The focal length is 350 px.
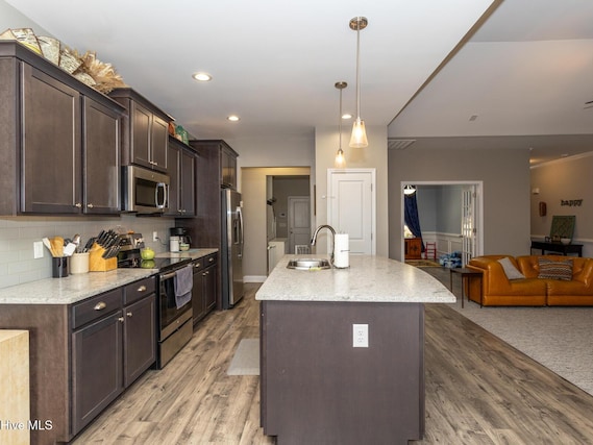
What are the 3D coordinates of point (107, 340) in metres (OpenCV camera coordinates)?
(-1.21, 0.75, 2.20)

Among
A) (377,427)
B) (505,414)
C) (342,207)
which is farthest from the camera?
(342,207)

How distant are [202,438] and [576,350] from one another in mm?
3491

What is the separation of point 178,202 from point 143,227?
1.68ft

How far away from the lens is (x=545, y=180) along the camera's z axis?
870 centimetres

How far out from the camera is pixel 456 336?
3.80 metres

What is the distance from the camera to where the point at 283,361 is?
1.92 m

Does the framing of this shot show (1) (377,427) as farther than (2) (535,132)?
No

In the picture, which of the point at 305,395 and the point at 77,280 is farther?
the point at 77,280

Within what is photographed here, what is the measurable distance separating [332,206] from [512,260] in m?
2.81

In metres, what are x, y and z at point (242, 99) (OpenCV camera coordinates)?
(-0.63, -1.42, 4.00)

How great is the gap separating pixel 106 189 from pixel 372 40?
2335 millimetres

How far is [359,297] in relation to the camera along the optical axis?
1792mm

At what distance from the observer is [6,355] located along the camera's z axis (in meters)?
1.68

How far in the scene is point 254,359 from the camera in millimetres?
3177

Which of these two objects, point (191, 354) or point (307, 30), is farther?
point (191, 354)

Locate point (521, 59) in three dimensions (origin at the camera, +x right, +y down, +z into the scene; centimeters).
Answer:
(276, -200, 429)

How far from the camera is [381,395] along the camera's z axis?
6.23 feet

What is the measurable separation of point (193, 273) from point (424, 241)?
8.63 metres

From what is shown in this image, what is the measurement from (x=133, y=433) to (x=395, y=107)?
13.4 ft

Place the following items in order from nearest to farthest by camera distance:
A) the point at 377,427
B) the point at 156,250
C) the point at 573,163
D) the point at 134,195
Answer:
the point at 377,427
the point at 134,195
the point at 156,250
the point at 573,163

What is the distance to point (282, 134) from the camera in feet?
18.9

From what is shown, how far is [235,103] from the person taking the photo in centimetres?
415
